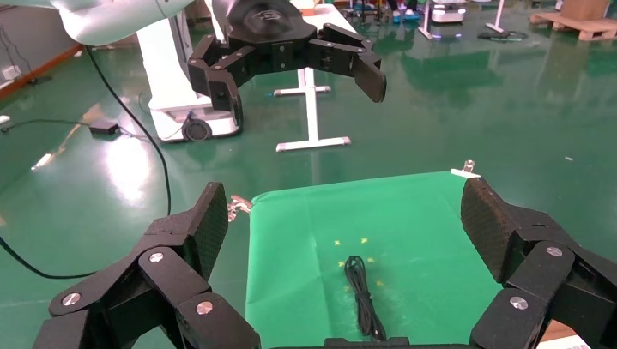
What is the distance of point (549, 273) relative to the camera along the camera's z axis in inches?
3.49

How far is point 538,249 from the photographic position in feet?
0.321

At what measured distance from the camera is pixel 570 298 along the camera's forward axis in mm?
94

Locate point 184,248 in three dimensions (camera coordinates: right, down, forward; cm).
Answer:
(-3.6, 2.1, 10.9)

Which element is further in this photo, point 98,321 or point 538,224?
point 538,224

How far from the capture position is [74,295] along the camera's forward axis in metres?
0.090

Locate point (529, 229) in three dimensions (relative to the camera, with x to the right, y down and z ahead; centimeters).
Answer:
(6.6, 1.6, 11.0)

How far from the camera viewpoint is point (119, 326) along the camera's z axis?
0.094 meters

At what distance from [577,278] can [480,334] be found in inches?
1.78

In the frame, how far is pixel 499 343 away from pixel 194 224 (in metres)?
0.088

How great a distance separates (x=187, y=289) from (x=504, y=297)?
72 mm

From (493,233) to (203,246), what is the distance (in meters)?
0.095

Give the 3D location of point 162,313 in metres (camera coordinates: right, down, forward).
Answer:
(-0.039, 0.038, 0.102)

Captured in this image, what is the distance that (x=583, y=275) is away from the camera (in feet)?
0.316

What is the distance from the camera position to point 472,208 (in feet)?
0.462

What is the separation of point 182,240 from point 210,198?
2.5 cm

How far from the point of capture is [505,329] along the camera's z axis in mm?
72

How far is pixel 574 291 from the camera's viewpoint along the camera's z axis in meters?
0.092

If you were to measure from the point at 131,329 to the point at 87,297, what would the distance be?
0.015 m

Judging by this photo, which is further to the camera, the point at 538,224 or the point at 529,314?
the point at 538,224
